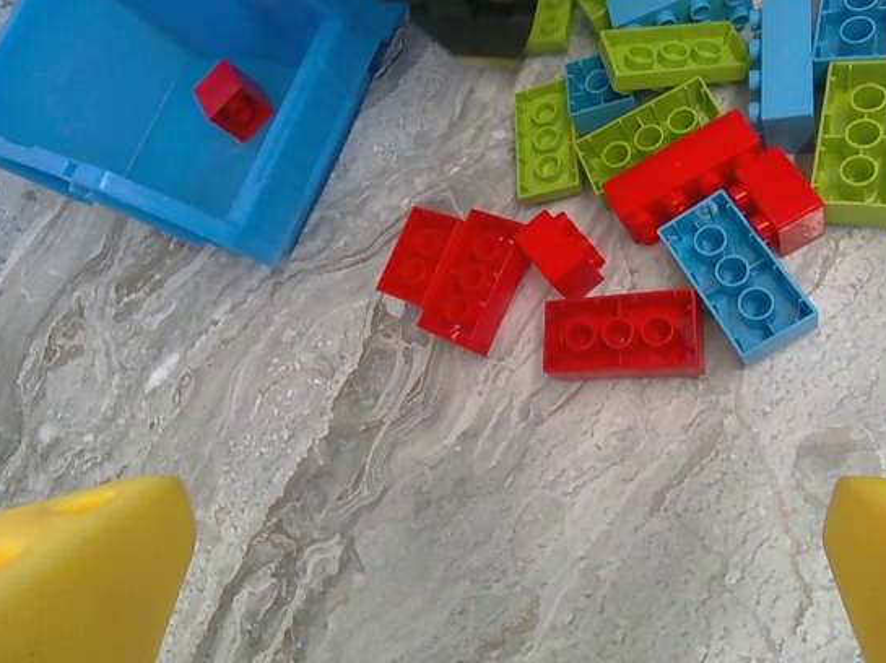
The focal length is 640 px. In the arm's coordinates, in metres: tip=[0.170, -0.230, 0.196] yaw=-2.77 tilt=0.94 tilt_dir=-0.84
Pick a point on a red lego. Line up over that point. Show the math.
Red lego: at (625, 332)
Going straight down, the gripper lands at: (716, 537)
Gap right in the picture ~ -0.023 m
Gap up in the picture ~ 0.079 m
Picture right, in the arm's axes = (cos(yaw), sin(yaw)) = (cos(-2.77), sin(-2.77)) = (-0.932, -0.363)
Picture up, in the arm's axes = (-sin(yaw), cos(yaw)) = (0.363, -0.932)
Move = gap right * picture right + gap up * picture up = -0.023 * (-0.932, -0.363) + 0.079 * (0.363, -0.932) = (0.050, -0.065) m
Goal = tip + move = (0.170, -0.230) + (0.050, -0.065) = (0.220, -0.295) m
Distance to move = sqrt(0.050**2 + (-0.065)**2) = 0.082 m
Lined up to begin with (within 0.02 m)? 0.082 >= 0.02, so no
